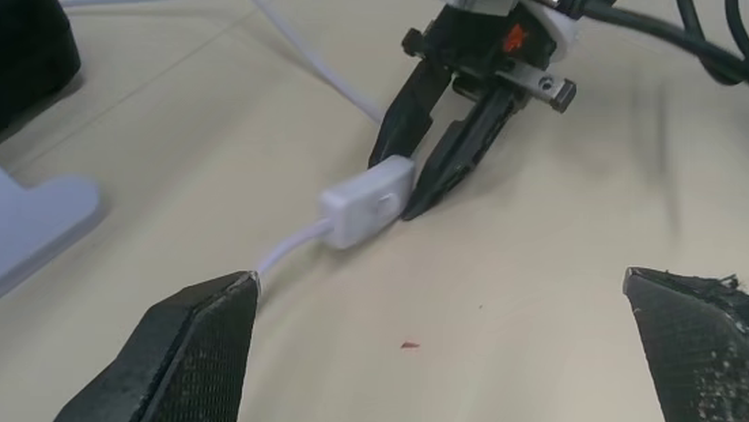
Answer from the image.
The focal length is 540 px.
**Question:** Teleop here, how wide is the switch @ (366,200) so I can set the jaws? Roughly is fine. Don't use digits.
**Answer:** twenty-nine millimetres

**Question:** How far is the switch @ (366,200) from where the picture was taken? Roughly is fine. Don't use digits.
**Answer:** two hundred thirty-three millimetres

